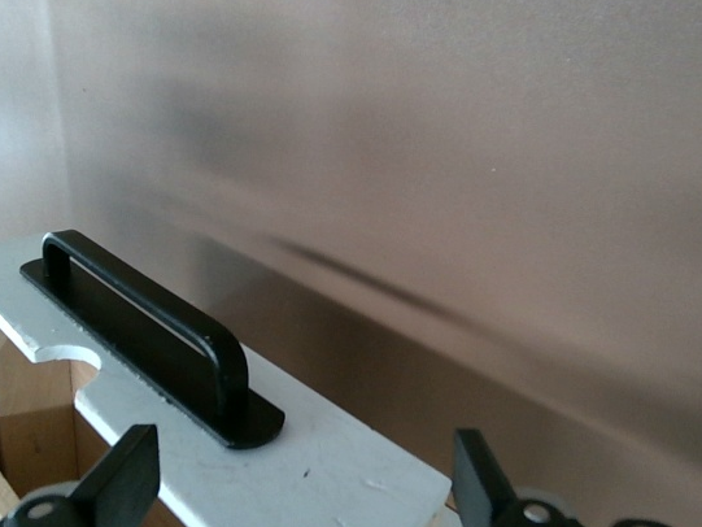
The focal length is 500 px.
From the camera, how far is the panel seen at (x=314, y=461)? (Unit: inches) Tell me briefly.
7.7 inches from the camera.
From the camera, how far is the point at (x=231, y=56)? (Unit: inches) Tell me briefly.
14.7 inches from the camera.
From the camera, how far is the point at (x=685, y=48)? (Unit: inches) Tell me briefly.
8.0 inches from the camera.
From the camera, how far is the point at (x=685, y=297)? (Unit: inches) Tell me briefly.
8.9 inches from the camera.
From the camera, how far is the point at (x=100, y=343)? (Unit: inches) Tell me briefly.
9.5 inches from the camera.
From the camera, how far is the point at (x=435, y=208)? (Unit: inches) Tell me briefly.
11.6 inches from the camera.
